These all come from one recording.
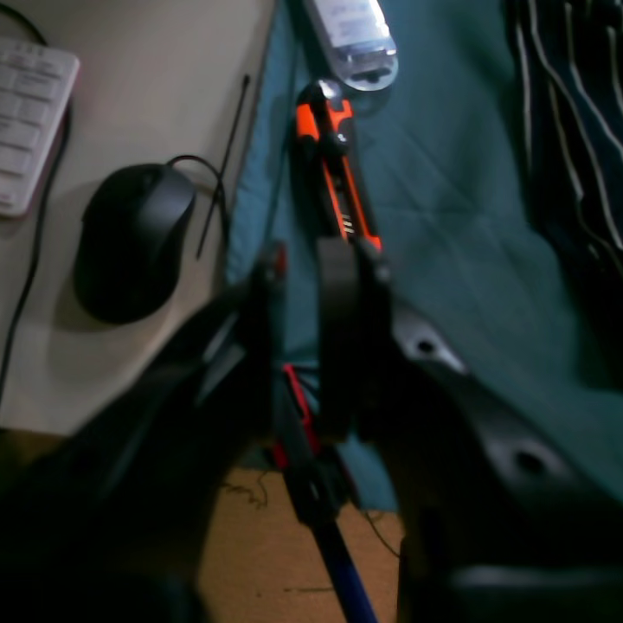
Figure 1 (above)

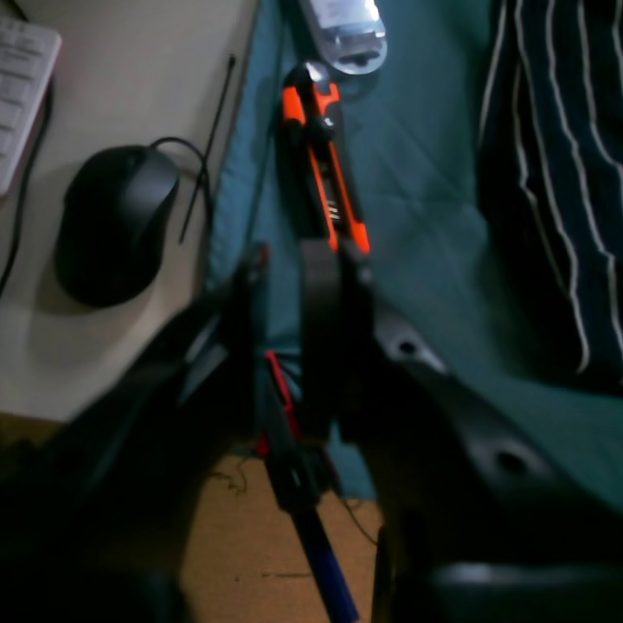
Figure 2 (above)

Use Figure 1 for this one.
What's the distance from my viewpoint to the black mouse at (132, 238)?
276 millimeters.

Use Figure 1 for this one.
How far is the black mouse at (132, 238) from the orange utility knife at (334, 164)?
137 millimeters.

